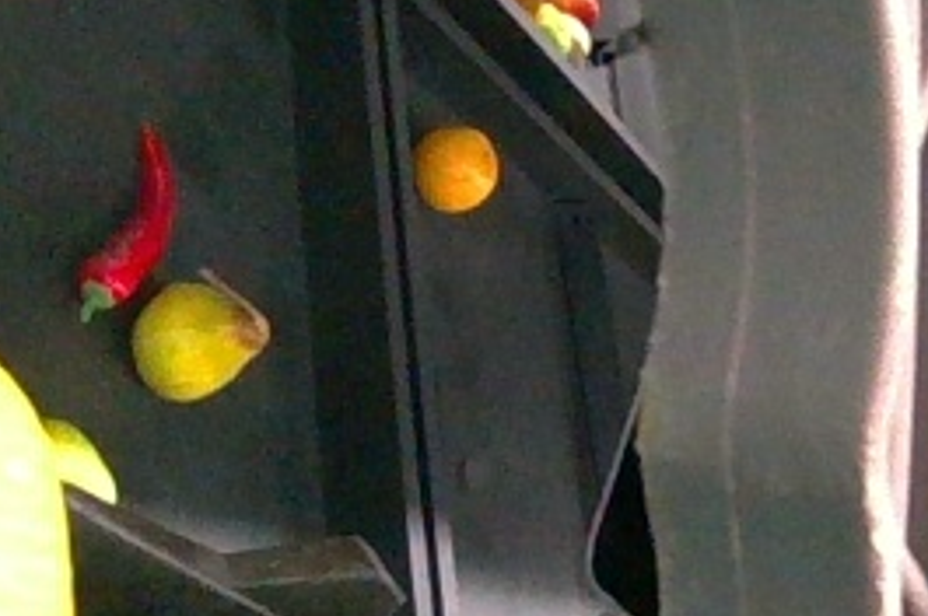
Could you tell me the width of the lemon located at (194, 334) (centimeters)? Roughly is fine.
approx. 7 centimeters
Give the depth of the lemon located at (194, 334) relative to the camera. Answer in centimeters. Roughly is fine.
approx. 80 centimeters
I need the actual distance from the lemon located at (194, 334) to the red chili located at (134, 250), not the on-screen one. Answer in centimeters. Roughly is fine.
approx. 6 centimeters
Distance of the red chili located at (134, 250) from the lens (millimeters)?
approx. 806 millimeters
